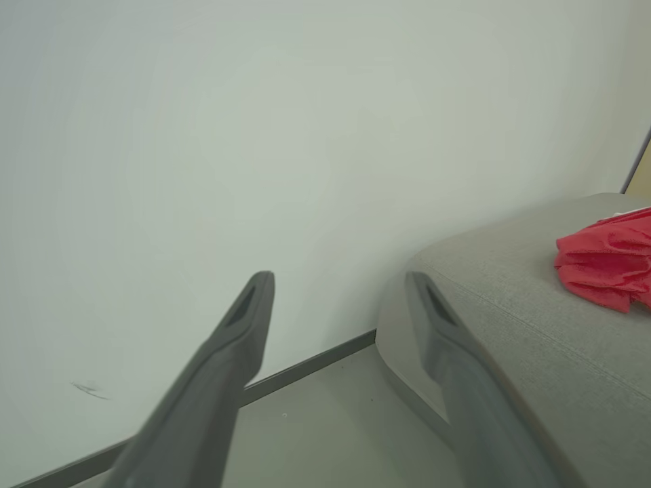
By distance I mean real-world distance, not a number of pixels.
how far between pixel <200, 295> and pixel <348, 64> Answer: I get 0.378m.
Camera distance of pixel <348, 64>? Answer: Roughly 0.440m.
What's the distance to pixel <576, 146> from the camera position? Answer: The depth is 0.983m.
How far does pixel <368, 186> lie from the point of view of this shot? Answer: It's about 0.565m away.
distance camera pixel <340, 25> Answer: Depth: 0.410m.
